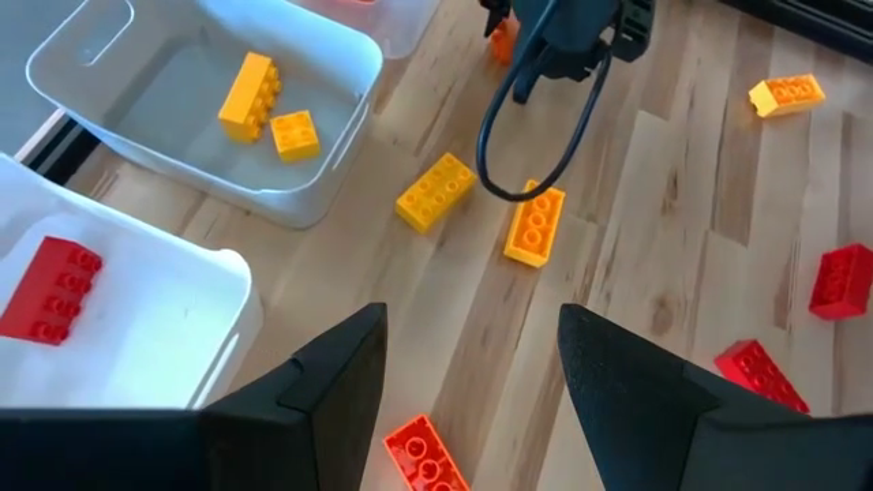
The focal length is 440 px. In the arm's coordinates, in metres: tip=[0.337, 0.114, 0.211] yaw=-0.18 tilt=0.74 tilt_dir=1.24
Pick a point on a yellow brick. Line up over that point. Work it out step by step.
Yellow brick: pixel (446, 182)
Spot straight below the gripper: (412, 391)
Gap right in the image ≈ 0.022 m
Gap up in the image ≈ 0.158 m
Image right, in the arm's axes = (cos(yaw), sin(yaw)) = (cos(-0.18), sin(-0.18)) = (0.984, -0.179)
Image up, in the arm's axes = (-sin(yaw), cos(yaw)) = (0.179, 0.984)
Move = gap right × image right + gap up × image up = 0.022 × (0.984, -0.179) + 0.158 × (0.179, 0.984) = (0.050, 0.152) m
Goal = tip + move = (0.337, 0.114) + (0.050, 0.152) = (0.387, 0.266) m
Length of the move = √(0.050² + 0.152²) = 0.160 m
Lined up before the move (within 0.02 m)? 0.160 ≥ 0.02, so no
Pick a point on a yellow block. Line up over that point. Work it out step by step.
Yellow block: pixel (253, 94)
Spot straight below the gripper: (412, 391)
Gap right in the image ≈ -0.131 m
Gap up in the image ≈ 0.212 m
Image right, in the arm's axes = (cos(yaw), sin(yaw)) = (cos(-0.18), sin(-0.18)) = (0.984, -0.179)
Image up, in the arm's axes = (-sin(yaw), cos(yaw)) = (0.179, 0.984)
Move = gap right × image right + gap up × image up = -0.131 × (0.984, -0.179) + 0.212 × (0.179, 0.984) = (-0.091, 0.232) m
Goal = tip + move = (0.337, 0.114) + (-0.091, 0.232) = (0.246, 0.346) m
Length of the move = √((-0.091)² + 0.232²) = 0.249 m
Lined up before the move (within 0.02 m)? 0.249 ≥ 0.02, so no
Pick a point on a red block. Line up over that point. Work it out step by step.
Red block: pixel (44, 307)
Spot straight below the gripper: (412, 391)
Gap right in the image ≈ -0.230 m
Gap up in the image ≈ 0.042 m
Image right, in the arm's axes = (cos(yaw), sin(yaw)) = (cos(-0.18), sin(-0.18)) = (0.984, -0.179)
Image up, in the arm's axes = (-sin(yaw), cos(yaw)) = (0.179, 0.984)
Move = gap right × image right + gap up × image up = -0.230 × (0.984, -0.179) + 0.042 × (0.179, 0.984) = (-0.219, 0.082) m
Goal = tip + move = (0.337, 0.114) + (-0.219, 0.082) = (0.118, 0.196) m
Length of the move = √((-0.219)² + 0.082²) = 0.234 m
Lined up before the move (within 0.02 m)? 0.234 ≥ 0.02, so no
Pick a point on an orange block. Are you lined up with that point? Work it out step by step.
Orange block: pixel (538, 212)
Spot straight below the gripper: (412, 391)
Gap right in the image ≈ 0.097 m
Gap up in the image ≈ 0.138 m
Image right, in the arm's axes = (cos(yaw), sin(yaw)) = (cos(-0.18), sin(-0.18)) = (0.984, -0.179)
Image up, in the arm's axes = (-sin(yaw), cos(yaw)) = (0.179, 0.984)
Move = gap right × image right + gap up × image up = 0.097 × (0.984, -0.179) + 0.138 × (0.179, 0.984) = (0.120, 0.118) m
Goal = tip + move = (0.337, 0.114) + (0.120, 0.118) = (0.457, 0.232) m
Length of the move = √(0.120² + 0.118²) = 0.168 m
Lined up (within 0.02 m)? 0.168 ≥ 0.02, so no
